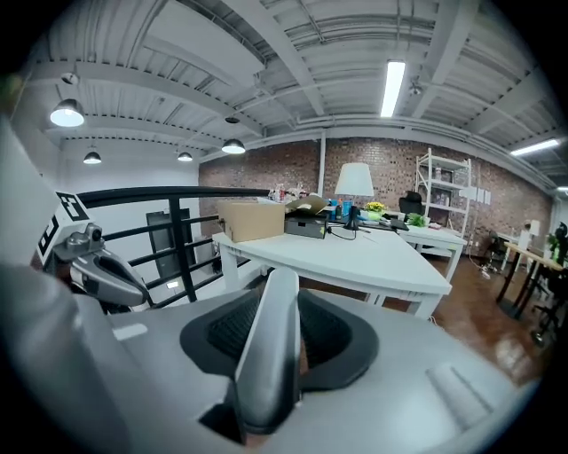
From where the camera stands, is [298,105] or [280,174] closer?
[298,105]

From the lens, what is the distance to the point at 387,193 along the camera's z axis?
240.6 cm

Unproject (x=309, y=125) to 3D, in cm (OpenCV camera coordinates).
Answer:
(63.0, -223.6, 258.3)

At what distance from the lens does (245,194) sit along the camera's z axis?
123.6cm

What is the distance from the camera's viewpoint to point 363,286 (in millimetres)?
313

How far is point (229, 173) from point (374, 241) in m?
4.94

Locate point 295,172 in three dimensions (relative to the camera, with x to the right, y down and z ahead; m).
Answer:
(0.382, -1.364, 3.343)

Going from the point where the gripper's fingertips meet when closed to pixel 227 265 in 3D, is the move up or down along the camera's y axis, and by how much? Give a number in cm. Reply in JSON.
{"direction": "down", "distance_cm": 13.5}

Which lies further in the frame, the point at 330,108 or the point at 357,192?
the point at 330,108

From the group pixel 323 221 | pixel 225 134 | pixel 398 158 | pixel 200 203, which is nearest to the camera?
pixel 323 221

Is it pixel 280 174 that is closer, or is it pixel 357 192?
pixel 357 192

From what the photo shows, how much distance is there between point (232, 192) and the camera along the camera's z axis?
108.9 cm

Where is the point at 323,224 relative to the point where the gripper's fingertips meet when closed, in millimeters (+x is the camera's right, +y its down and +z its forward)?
(177, -53, 421)

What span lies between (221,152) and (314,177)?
3568 millimetres

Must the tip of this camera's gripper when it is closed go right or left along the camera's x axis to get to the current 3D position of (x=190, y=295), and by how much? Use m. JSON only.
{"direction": "left", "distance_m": 0.690}

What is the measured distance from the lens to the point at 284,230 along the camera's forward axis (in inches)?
23.60

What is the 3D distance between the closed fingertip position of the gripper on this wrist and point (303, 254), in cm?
30.4

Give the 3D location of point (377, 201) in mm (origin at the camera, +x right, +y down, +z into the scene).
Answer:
(2101, -506, 2544)

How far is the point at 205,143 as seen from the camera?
3768 mm

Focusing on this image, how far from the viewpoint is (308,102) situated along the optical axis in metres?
2.19

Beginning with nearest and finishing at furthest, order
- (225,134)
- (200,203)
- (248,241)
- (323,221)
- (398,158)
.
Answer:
(248,241), (323,221), (398,158), (225,134), (200,203)

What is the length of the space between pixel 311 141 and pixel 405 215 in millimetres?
2826

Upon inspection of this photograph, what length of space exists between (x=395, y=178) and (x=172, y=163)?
710.4 cm

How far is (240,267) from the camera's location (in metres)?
1.43

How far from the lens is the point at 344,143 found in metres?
2.64

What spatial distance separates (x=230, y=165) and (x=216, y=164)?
834 millimetres

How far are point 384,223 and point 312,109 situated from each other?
117.86 inches
